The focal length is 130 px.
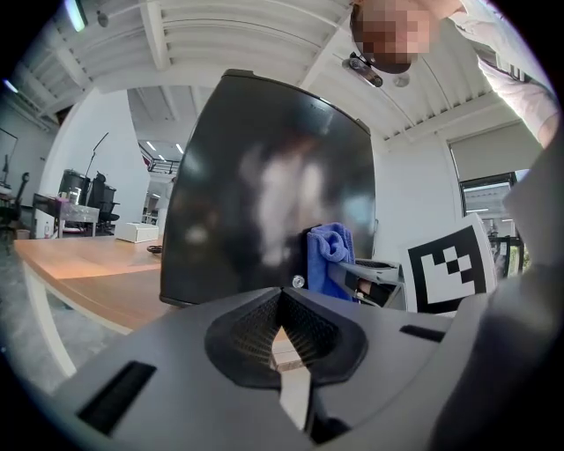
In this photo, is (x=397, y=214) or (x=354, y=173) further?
(x=397, y=214)

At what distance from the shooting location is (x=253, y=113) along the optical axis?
192mm

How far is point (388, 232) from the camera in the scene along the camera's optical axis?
2010 mm

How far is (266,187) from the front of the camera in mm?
197

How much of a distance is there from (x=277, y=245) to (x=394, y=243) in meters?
2.583

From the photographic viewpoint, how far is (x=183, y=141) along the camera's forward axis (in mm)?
4407

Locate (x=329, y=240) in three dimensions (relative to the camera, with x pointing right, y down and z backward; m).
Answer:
(0.072, 0.026, -0.193)

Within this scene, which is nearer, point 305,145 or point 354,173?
point 305,145

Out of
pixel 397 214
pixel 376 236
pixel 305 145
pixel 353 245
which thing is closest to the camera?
pixel 305 145

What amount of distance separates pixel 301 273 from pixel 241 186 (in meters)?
0.168

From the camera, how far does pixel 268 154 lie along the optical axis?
199 millimetres

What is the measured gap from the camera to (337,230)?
203 mm

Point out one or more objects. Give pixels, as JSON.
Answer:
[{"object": "pale wooden tabletop", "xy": [80, 274]}]

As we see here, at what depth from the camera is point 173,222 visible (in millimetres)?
152

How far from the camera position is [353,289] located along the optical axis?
0.136 m

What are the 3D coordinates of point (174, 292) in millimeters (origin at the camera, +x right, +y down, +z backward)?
(-151, 100, -147)

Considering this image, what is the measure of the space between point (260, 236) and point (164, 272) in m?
0.149

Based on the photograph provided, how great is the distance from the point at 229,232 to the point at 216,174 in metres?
0.086
